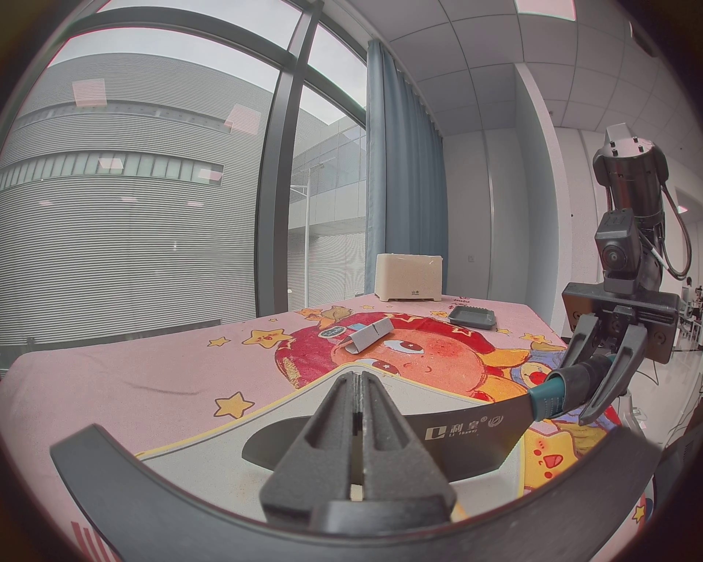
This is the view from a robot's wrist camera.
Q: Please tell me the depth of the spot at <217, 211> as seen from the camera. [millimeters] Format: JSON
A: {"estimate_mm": 649}
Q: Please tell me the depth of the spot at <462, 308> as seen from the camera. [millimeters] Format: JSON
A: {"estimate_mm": 503}
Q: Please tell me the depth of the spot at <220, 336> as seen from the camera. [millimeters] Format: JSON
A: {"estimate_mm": 287}
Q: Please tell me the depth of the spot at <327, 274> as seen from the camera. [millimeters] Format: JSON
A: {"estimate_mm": 1131}
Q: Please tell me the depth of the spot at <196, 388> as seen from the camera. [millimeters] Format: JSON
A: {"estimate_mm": 148}
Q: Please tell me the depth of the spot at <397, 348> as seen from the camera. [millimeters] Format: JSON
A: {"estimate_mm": 282}
